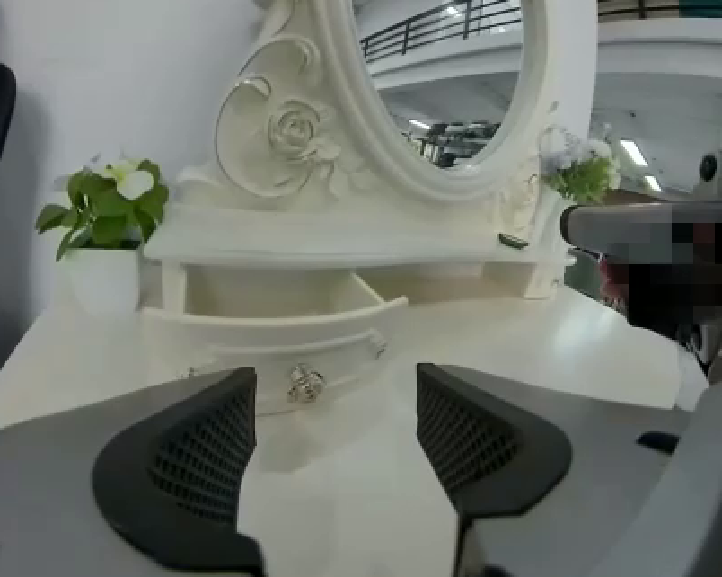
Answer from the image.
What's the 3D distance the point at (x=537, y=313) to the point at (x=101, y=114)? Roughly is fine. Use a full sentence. The vector from the point at (x=537, y=313) to the point at (x=101, y=114) has a length of 732 mm.
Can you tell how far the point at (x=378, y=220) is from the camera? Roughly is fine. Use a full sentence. The point at (x=378, y=220) appears at a camera distance of 379 mm.
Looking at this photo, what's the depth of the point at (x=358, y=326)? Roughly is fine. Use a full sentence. The range from the camera to the point at (x=358, y=326) is 175 mm.
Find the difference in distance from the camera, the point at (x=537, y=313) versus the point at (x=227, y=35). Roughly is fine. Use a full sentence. The extra depth of the point at (x=537, y=313) over the point at (x=227, y=35) is 234 mm.
